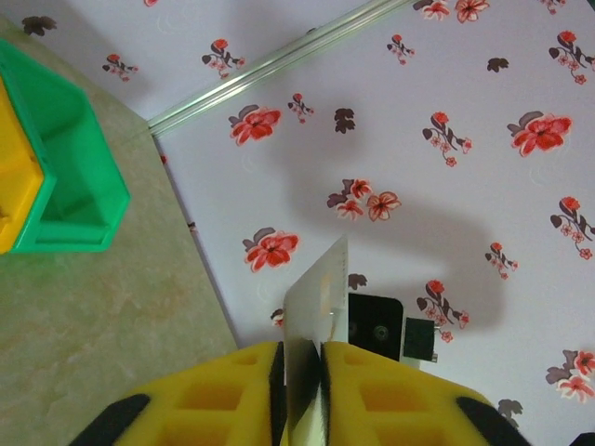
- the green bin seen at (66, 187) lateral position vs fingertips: 10.4 in left
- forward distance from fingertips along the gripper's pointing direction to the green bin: 11.6 in
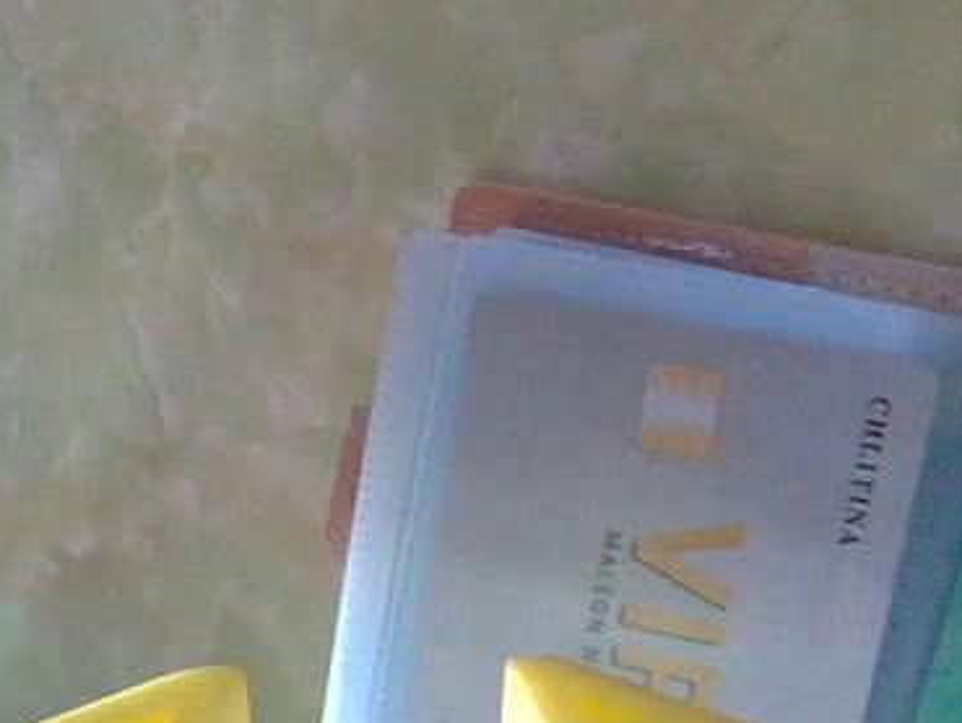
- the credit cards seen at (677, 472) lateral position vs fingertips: 1.5 in right
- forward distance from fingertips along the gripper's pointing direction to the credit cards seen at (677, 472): 1.6 in
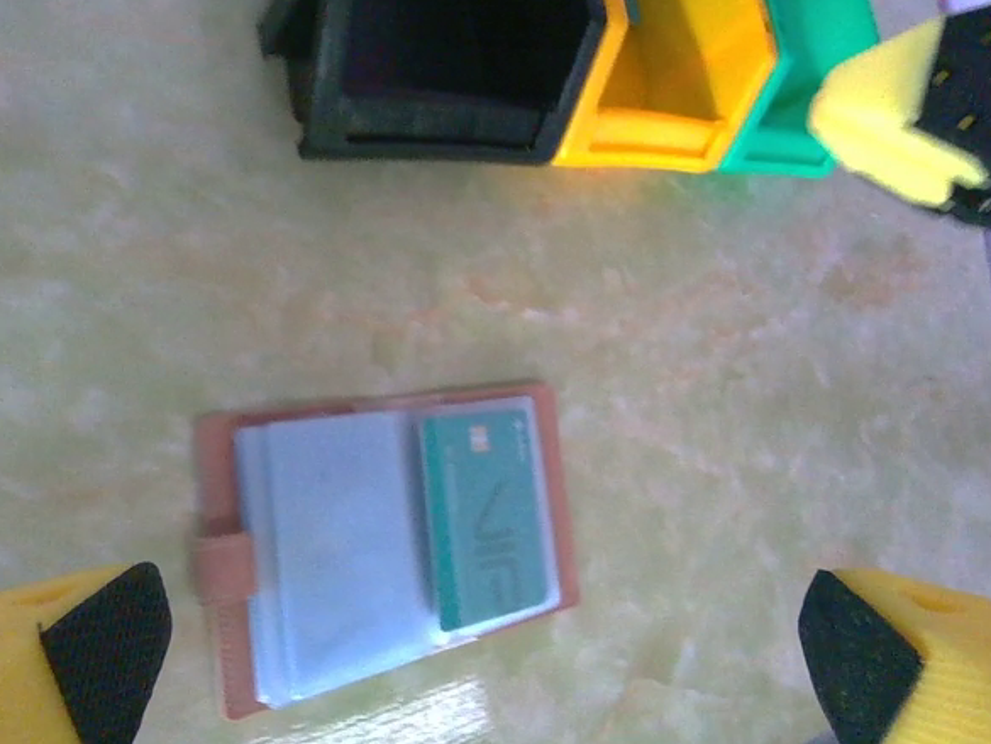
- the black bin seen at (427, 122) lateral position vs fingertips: 1.0 in left
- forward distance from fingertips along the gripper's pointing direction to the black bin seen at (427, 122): 8.0 in
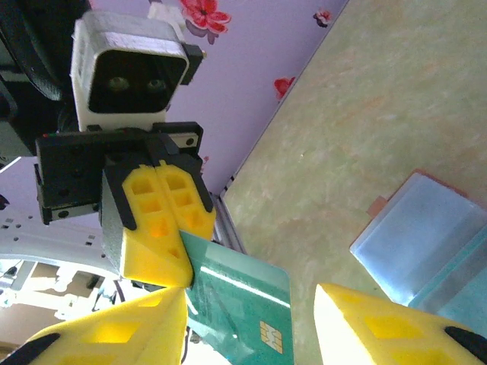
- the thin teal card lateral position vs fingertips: 0.2 in left
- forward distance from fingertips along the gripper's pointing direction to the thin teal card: 0.7 in
